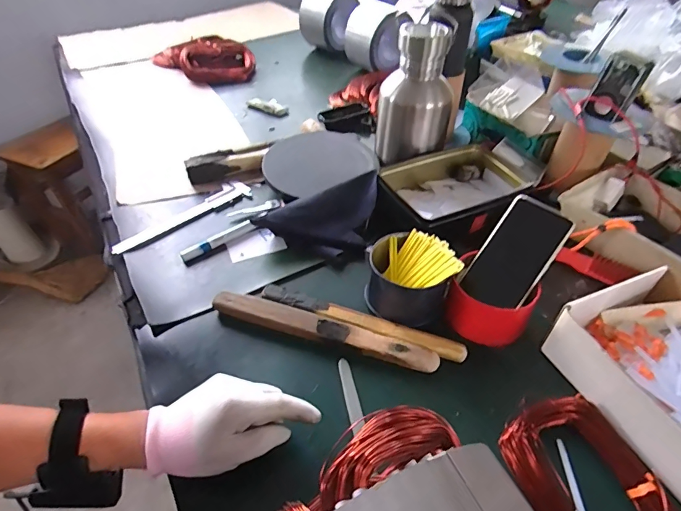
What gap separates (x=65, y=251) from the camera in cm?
172.4

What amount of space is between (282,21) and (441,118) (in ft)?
3.50

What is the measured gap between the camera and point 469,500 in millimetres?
198

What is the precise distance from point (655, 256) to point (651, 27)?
80.2 centimetres

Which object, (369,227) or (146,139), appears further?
(146,139)

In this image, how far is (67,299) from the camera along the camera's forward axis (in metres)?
1.59

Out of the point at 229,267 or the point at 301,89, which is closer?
the point at 229,267

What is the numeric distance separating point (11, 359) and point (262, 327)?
1.42 metres

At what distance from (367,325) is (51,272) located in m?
1.63

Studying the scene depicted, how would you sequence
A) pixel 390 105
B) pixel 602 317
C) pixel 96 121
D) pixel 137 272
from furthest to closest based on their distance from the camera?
1. pixel 96 121
2. pixel 390 105
3. pixel 137 272
4. pixel 602 317

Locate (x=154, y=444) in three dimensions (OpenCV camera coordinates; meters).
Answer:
(-0.167, 0.170, 0.374)

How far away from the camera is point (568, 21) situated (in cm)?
153.5

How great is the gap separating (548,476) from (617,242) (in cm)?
36.3

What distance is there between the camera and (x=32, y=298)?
156.7 cm

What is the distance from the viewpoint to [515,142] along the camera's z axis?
784mm

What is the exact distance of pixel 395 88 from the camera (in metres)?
0.69

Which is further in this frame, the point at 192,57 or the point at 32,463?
the point at 192,57

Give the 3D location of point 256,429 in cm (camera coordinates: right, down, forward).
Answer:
(-7.7, 16.1, 38.4)

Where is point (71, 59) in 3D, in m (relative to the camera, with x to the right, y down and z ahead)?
(-0.789, -0.578, 1.259)

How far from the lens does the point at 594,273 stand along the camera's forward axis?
57.9 cm

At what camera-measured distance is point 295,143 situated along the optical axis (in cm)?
75.6

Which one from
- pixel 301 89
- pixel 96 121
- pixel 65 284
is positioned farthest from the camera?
pixel 65 284

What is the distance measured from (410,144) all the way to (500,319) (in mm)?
367
